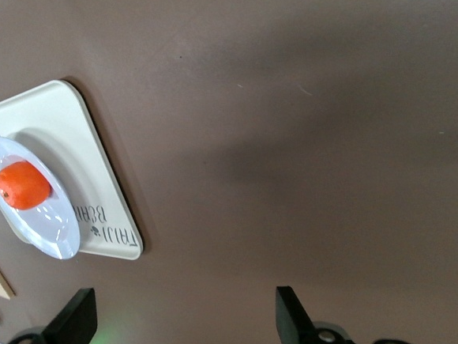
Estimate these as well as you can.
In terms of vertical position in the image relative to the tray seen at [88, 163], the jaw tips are further down.
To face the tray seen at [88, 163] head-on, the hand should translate 152 mm left and 52 mm up.
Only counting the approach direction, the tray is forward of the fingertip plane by 267 mm.
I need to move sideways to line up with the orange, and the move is 260 mm left.
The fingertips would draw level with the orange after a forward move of 292 mm.
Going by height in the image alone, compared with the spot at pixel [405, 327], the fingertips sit higher.
